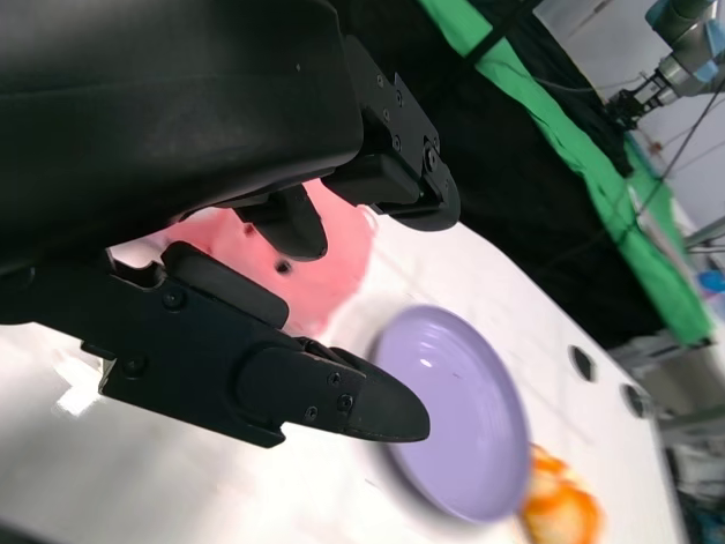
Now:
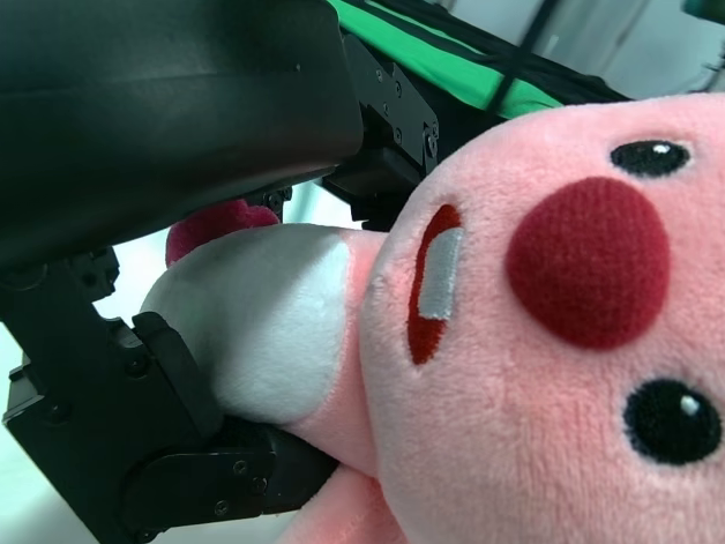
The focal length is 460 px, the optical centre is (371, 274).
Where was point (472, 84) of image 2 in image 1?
[463, 31]
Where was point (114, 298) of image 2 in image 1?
hidden
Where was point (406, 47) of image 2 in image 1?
out of view
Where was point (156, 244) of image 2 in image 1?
hidden
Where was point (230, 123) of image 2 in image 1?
on the gripper
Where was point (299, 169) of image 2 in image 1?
on the gripper
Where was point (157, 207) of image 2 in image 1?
on the gripper
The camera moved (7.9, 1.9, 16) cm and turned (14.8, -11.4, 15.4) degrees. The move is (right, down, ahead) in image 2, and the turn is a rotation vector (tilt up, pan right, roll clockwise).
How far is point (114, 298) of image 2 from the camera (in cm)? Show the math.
Same point in image 1: hidden, so can't triangulate
Estimated depth ≈ 26.4 cm
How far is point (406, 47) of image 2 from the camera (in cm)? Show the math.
Same point in image 1: out of view, so can't triangulate
Estimated depth ≈ 64.9 cm
